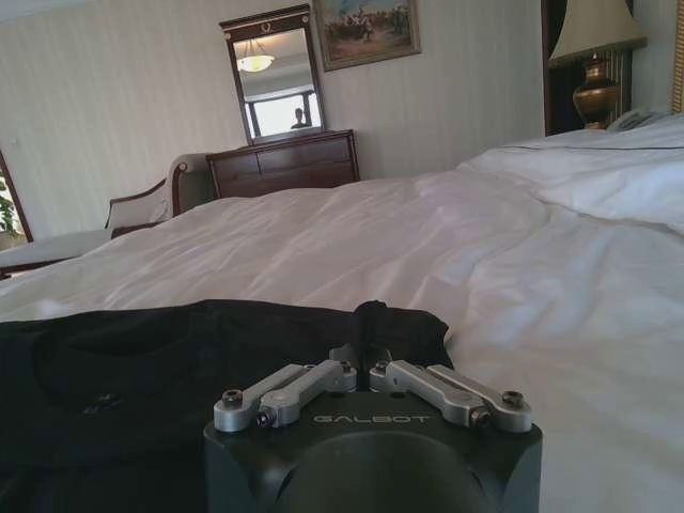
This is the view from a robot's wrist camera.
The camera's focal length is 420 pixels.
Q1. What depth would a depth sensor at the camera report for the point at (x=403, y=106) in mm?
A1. About 3494mm

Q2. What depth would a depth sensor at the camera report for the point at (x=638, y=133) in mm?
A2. About 840mm

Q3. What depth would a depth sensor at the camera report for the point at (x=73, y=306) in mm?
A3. About 611mm

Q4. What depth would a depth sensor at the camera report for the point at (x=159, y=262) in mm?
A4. About 830mm

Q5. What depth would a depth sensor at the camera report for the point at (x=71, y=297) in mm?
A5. About 678mm

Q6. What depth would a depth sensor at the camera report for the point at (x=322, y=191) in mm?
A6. About 1589mm

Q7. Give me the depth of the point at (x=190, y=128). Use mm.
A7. About 3675mm

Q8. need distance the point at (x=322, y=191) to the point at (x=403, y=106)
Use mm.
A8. About 2249mm

